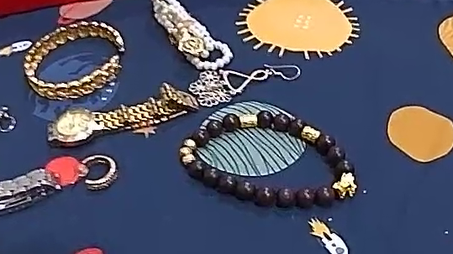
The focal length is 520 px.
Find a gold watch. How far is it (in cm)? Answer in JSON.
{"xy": [76, 126], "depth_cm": 23.9}
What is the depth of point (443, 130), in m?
0.23
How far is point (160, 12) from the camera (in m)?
0.29
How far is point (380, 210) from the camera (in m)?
0.21
